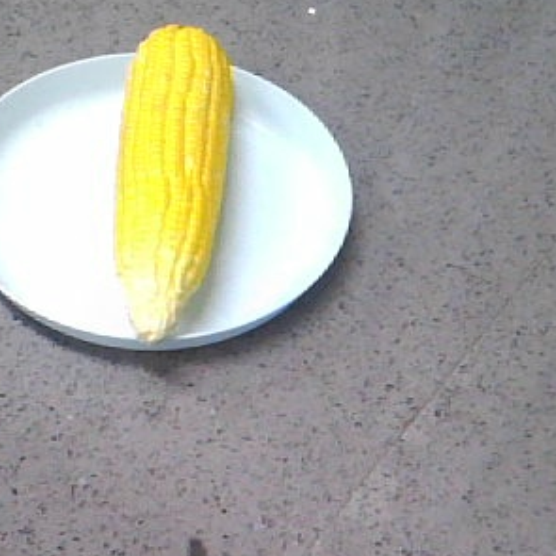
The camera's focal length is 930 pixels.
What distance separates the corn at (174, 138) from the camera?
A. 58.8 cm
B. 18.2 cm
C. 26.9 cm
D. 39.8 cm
D
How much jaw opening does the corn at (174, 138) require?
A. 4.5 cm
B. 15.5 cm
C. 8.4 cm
A
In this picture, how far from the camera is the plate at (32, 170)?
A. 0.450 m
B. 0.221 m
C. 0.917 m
A
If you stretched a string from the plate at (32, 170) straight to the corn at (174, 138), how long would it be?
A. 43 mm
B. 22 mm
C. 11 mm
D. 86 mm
D
